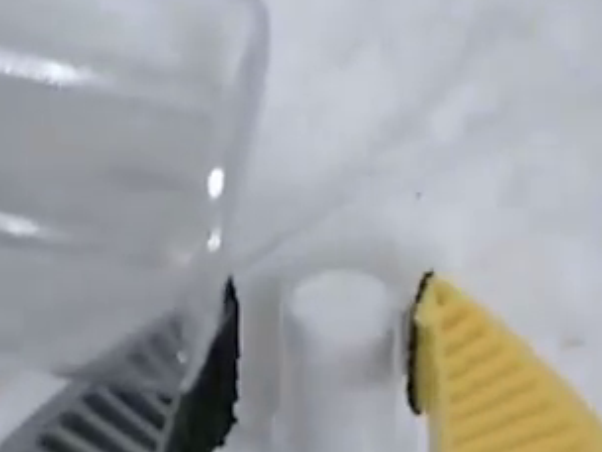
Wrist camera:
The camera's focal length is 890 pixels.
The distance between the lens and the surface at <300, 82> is 11 centimetres.
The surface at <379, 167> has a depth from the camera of 12 centimetres.
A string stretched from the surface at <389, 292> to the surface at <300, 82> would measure 4 centimetres.
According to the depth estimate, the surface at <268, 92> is 11 centimetres from the camera.
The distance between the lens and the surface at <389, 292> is 14 centimetres.
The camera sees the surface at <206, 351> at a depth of 13 centimetres.
